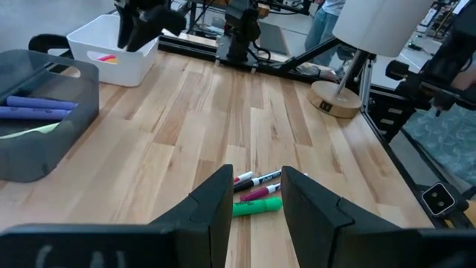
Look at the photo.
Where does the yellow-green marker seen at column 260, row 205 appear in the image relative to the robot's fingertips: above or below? below
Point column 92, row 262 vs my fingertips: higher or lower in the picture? lower
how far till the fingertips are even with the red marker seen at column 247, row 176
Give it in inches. 9.5 in
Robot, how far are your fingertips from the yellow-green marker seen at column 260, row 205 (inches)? 9.6 in
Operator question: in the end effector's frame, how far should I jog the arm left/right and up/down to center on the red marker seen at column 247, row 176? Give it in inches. right: 0.1 in, down: 5.3 in
